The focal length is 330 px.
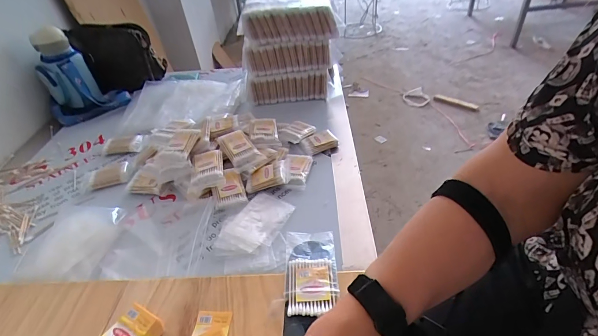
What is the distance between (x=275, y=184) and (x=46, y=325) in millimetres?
363

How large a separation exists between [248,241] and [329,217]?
14.5cm

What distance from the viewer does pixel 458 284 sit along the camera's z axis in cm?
27.9

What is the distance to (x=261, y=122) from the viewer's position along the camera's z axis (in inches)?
27.31

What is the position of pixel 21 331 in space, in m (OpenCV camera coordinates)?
(-0.323, 0.190, 0.379)

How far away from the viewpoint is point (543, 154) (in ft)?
0.742

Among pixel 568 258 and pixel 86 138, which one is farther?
pixel 86 138

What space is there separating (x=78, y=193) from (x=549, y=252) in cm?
75.0

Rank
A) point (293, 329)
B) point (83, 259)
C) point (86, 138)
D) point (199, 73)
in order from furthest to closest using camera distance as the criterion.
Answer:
point (199, 73)
point (86, 138)
point (83, 259)
point (293, 329)

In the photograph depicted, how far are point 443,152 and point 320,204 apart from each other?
998mm

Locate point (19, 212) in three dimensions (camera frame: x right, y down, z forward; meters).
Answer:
(-0.521, 0.082, 0.608)

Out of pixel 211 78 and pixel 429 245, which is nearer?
pixel 429 245

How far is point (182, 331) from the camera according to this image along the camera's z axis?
0.367 meters

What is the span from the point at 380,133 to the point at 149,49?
101.4cm

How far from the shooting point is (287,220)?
54.1 centimetres

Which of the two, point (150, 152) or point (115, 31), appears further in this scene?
point (115, 31)

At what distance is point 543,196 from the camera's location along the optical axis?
24.6cm

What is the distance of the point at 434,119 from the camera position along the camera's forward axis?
61.72 inches

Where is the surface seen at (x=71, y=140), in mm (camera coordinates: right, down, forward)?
(-546, -67, 783)

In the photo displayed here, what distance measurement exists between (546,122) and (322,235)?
296mm

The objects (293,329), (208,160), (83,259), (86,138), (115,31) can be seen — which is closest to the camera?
(293,329)

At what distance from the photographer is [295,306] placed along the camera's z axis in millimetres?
371

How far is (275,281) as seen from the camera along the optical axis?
405mm
